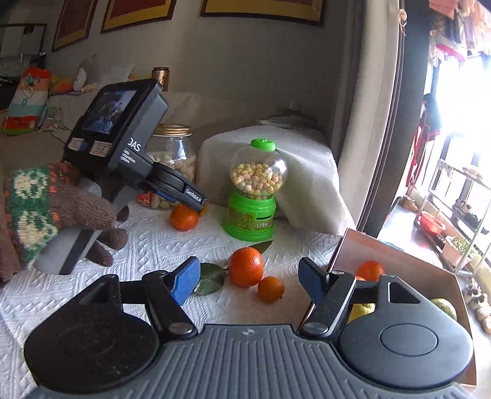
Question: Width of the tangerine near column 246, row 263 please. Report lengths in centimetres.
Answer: Just about 3.9 cm.

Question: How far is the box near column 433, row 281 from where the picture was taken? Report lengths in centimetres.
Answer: The camera is 23.0 cm from the box near column 433, row 281.

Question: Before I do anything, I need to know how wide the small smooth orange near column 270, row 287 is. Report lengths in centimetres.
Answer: Close to 3.0 cm.

